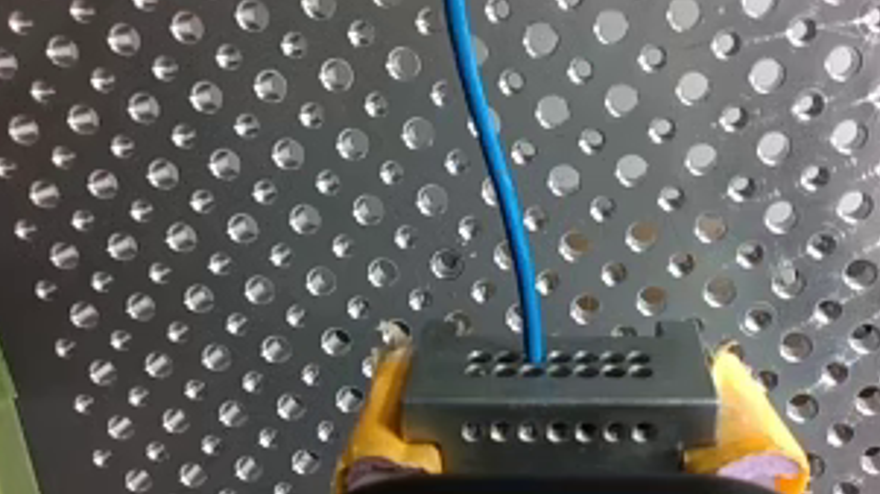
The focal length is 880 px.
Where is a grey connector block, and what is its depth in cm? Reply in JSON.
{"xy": [603, 410], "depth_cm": 11.1}
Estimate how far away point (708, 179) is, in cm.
25.3
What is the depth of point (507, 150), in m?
0.26
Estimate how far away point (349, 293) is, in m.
0.27
